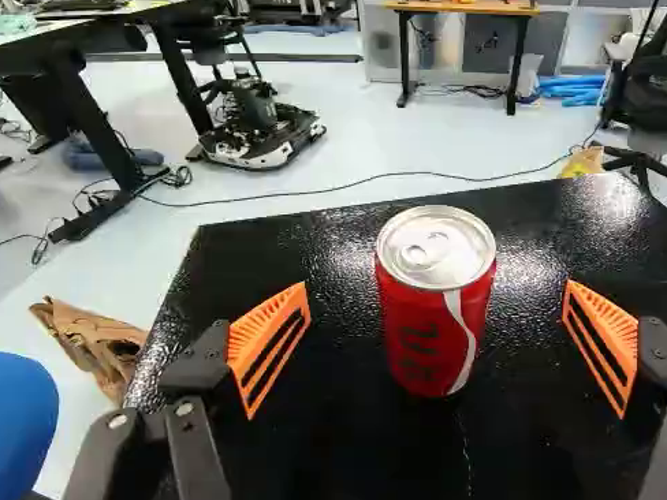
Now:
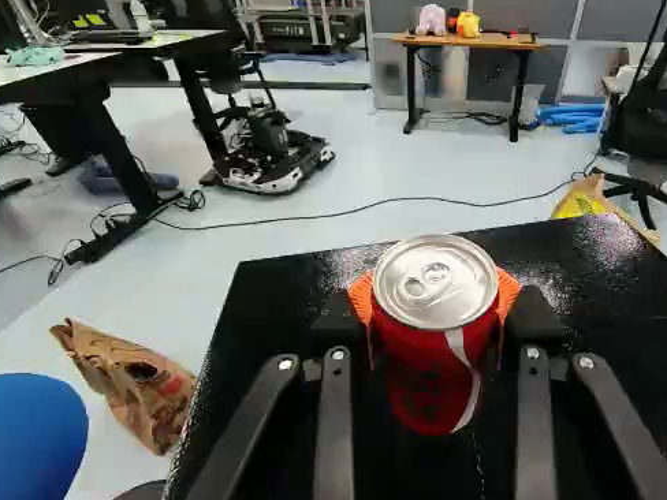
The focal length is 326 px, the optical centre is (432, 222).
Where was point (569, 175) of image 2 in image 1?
[567, 149]
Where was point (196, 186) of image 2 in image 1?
[182, 162]
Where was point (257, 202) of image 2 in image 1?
[246, 178]
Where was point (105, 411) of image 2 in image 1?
[93, 390]
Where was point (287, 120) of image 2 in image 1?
[274, 92]
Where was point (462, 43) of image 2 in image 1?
[458, 8]
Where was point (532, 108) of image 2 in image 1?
[530, 80]
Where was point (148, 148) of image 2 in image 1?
[130, 123]
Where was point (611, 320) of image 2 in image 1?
[617, 284]
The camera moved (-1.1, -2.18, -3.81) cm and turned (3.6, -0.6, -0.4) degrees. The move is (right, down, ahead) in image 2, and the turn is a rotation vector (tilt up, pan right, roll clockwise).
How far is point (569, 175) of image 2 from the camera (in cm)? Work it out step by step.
Match in image 1: (567, 149)
Lens distortion: small
Corrected for the turn = (567, 149) rotated by (-3.6, 0.6, 0.4) degrees = (570, 171)
Parallax in y = 171 − 175 = -4 px, too small to triangulate
Estimated depth ≈ 217.6 cm
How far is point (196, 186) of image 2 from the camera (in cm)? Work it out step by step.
Match in image 1: (182, 162)
Lens distortion: small
Corrected for the turn = (182, 162) rotated by (-3.6, 0.6, 0.4) degrees = (190, 182)
Parallax in x = 190 − 196 = -6 px, too small to triangulate
Estimated depth ≈ 196.7 cm
